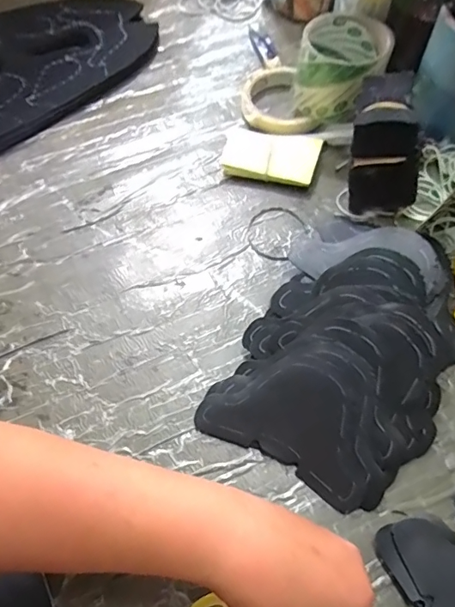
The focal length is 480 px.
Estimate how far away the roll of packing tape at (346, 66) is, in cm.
49.7
